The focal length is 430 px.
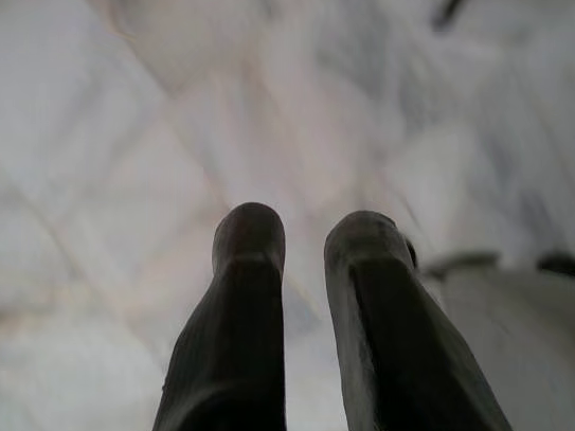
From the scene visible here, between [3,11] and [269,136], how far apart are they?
548 mm

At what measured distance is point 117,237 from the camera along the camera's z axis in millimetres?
661

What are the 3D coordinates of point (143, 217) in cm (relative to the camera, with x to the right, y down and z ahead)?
(-22.6, 0.3, 65.7)

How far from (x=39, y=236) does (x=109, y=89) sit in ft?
0.862

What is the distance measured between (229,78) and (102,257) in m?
0.344

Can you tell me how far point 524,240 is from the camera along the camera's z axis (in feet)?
2.049

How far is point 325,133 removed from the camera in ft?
2.080

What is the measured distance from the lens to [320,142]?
2.083 feet

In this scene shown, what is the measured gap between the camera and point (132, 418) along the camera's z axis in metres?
0.681

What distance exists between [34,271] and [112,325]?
0.514 ft

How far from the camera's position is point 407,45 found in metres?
0.624

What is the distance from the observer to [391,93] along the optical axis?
62.8cm

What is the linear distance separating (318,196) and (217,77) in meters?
0.236

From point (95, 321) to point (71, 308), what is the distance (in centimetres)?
4.6

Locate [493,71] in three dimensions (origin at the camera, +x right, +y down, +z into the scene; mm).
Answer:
(298, -208, 620)

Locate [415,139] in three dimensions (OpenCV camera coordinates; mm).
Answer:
(187, -112, 628)

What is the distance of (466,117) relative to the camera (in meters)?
0.623

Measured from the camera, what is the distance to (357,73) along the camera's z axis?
0.629m
